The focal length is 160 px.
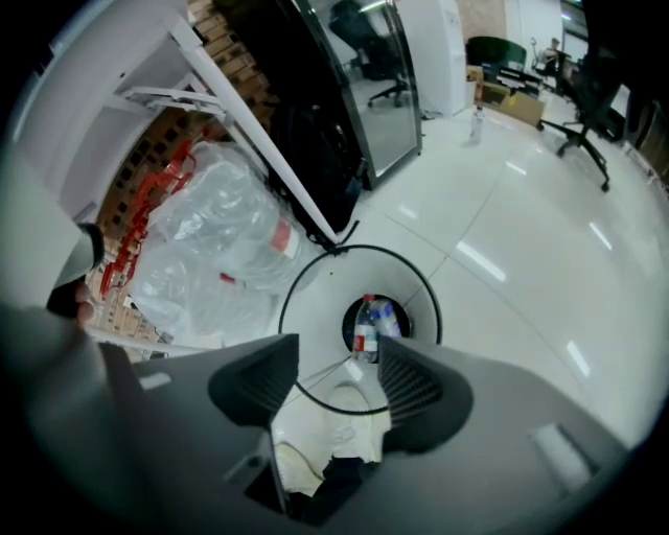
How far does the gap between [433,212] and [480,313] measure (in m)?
0.368

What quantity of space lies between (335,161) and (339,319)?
496mm

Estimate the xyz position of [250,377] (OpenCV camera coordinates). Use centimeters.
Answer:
(-3.6, 4.8, 5.1)

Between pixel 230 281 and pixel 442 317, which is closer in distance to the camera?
pixel 442 317

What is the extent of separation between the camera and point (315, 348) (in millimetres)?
459

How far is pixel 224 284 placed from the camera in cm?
40.0

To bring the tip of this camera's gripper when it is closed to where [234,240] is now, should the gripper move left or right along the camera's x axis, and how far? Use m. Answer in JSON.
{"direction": "left", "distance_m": 0.208}

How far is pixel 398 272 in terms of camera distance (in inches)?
18.59

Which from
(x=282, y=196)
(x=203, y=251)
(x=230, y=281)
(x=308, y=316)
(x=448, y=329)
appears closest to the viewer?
(x=203, y=251)

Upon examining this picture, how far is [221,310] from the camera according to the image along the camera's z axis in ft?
1.217

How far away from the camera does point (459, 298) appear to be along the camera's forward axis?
373 mm

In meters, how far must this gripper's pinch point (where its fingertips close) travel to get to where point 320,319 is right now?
0.419

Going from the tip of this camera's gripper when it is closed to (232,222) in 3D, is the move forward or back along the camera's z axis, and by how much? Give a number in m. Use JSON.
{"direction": "forward", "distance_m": 0.173}

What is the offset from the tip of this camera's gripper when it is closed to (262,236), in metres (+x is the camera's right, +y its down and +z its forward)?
(-0.165, -0.111, 0.235)

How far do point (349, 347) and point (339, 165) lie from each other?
0.559 m

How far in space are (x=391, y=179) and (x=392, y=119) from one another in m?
0.251

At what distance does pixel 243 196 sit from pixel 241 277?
0.685 feet

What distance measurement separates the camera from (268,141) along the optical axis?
25.9cm

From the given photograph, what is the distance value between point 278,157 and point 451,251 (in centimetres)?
54.0

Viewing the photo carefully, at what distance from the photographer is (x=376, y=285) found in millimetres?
483

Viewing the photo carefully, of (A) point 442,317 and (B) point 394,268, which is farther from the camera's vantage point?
(B) point 394,268

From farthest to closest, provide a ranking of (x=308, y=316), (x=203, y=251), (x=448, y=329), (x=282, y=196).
(x=282, y=196) > (x=308, y=316) > (x=448, y=329) > (x=203, y=251)

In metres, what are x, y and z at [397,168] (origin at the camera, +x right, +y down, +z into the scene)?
(0.275, -0.423, 0.630)

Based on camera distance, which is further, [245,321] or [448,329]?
[245,321]

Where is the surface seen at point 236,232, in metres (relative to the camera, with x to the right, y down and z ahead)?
(-0.209, -0.061, 0.292)

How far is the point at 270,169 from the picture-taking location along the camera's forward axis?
569 millimetres

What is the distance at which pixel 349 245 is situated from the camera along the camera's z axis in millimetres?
581
